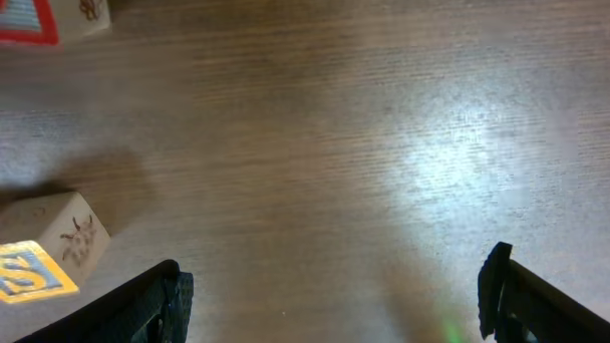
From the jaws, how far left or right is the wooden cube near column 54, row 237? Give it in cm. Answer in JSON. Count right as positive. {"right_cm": -10.4}
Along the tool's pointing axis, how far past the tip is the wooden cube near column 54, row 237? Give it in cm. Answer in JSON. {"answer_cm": 3.0}
